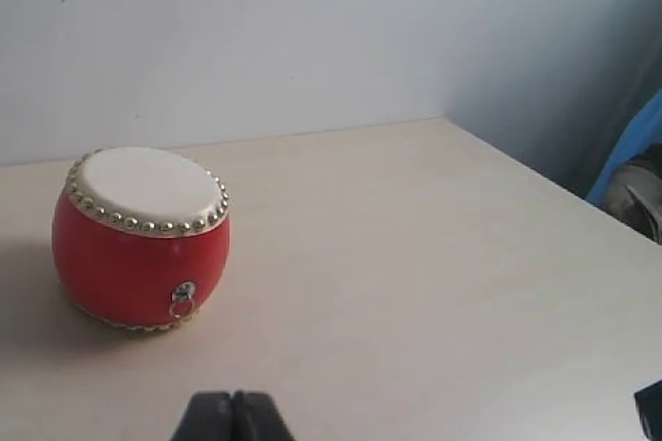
With the gripper fingers opening to 30 centimetres, is the red drum too wide to fit between them? No
which way would the red drum have to go, left or right, to be in the middle of the frame horizontally? right
